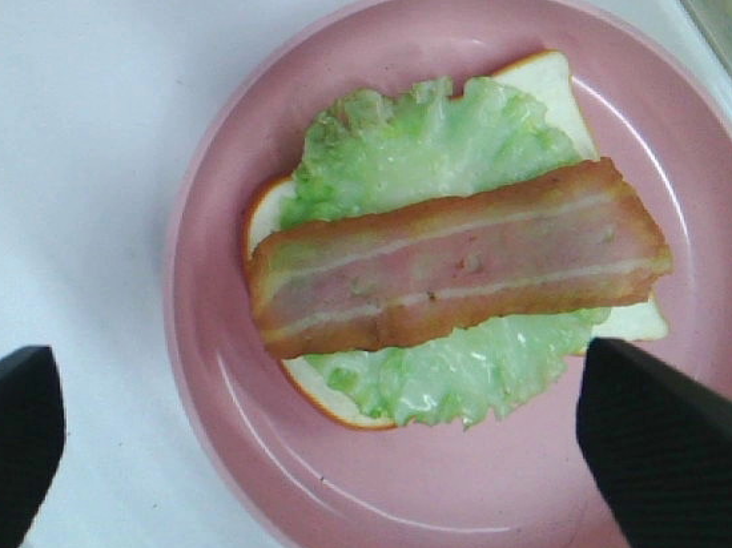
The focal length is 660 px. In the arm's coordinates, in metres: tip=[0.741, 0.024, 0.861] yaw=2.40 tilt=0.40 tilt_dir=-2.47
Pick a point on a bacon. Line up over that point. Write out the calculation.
Bacon: pixel (560, 241)
Going straight down, the gripper lands at: (295, 322)
Gap right in the image ≈ 0.088 m
Gap up in the image ≈ 0.028 m
Image right, in the arm's axes = (cos(yaw), sin(yaw)) = (cos(2.40), sin(2.40)) = (-0.737, 0.675)
Image up, in the arm's axes = (-sin(yaw), cos(yaw)) = (-0.675, -0.737)
Move = gap right * image right + gap up * image up = 0.088 * (-0.737, 0.675) + 0.028 * (-0.675, -0.737) = (-0.084, 0.039) m
New position = tip + move = (0.741, 0.024) + (-0.084, 0.039) = (0.657, 0.063) m
Distance to move = sqrt((-0.084)^2 + 0.039^2) = 0.093 m
Lined up before moving (within 0.02 m)? 0.093 >= 0.02, so no
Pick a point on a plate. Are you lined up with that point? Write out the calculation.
Plate: pixel (497, 491)
Going straight down, the gripper lands at: (295, 322)
Gap right in the image ≈ 0.076 m
Gap up in the image ≈ -0.063 m
Image right, in the arm's axes = (cos(yaw), sin(yaw)) = (cos(2.40), sin(2.40)) = (-0.737, 0.675)
Image up, in the arm's axes = (-sin(yaw), cos(yaw)) = (-0.675, -0.737)
Move = gap right * image right + gap up * image up = 0.076 * (-0.737, 0.675) + (-0.063) * (-0.675, -0.737) = (-0.013, 0.098) m
New position = tip + move = (0.741, 0.024) + (-0.013, 0.098) = (0.728, 0.122) m
Distance to move = sqrt((-0.013)^2 + 0.098^2) = 0.099 m
Lined up (within 0.02 m)? 0.099 >= 0.02, so no
